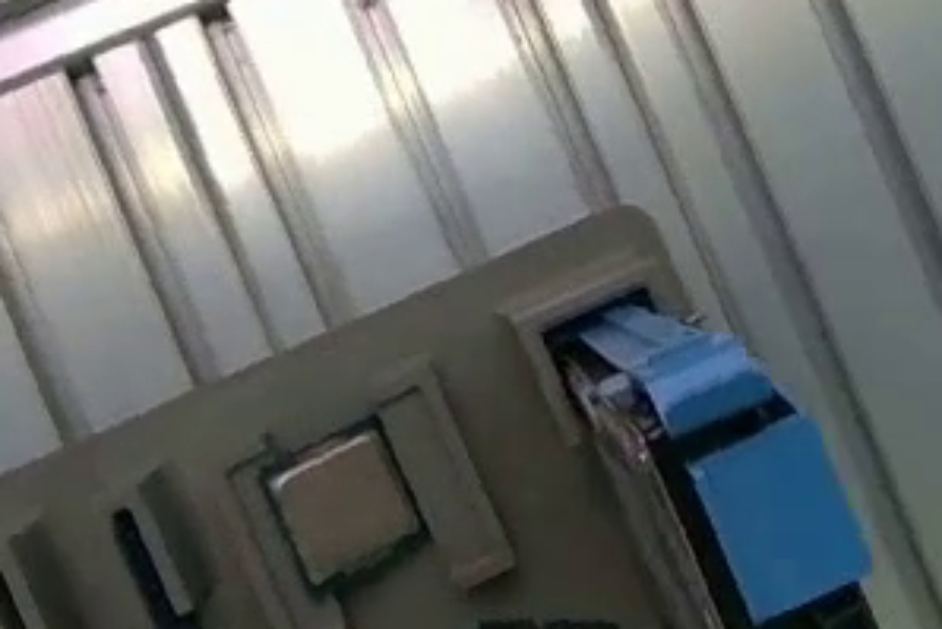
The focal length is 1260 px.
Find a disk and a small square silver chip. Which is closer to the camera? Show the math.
Disk: at (750, 482), depth: about 18.8 cm
Small square silver chip: at (346, 507), depth: about 32.7 cm
Compare the depths: 18.8 < 32.7
Closer: disk
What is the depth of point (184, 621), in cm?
32.2
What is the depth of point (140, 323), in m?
0.346
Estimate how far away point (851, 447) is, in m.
0.352
